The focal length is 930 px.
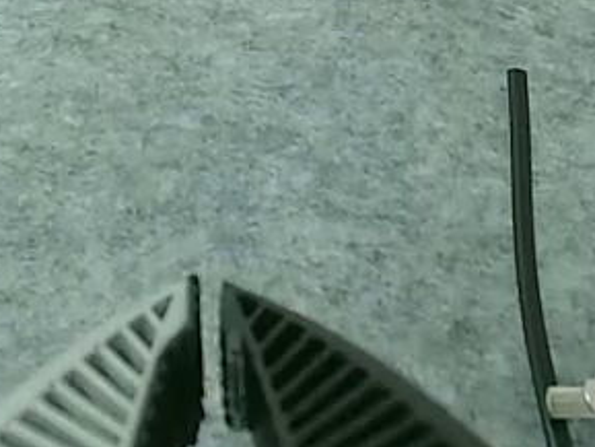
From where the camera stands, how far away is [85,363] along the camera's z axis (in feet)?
0.354

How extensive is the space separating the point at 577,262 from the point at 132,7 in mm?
149

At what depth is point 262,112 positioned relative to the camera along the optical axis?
255 mm

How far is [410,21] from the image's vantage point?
290mm

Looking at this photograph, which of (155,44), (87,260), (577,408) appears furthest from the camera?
(155,44)

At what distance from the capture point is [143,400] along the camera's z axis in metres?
0.103

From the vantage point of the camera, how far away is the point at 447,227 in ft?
0.770

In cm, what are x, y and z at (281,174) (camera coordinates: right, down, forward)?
(-0.4, -1.3, 24.1)

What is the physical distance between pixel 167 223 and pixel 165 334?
4.46 inches

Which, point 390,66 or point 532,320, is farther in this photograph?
point 390,66

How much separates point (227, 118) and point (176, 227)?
0.041m

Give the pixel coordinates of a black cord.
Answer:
(530, 244)

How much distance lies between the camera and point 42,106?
0.810 feet

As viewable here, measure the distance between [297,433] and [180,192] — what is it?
13.9cm

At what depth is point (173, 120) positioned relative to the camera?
9.81 inches

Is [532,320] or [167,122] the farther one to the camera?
[167,122]

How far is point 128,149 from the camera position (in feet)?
0.787

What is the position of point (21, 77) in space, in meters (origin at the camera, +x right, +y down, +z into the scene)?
(-0.076, -0.040, 0.253)
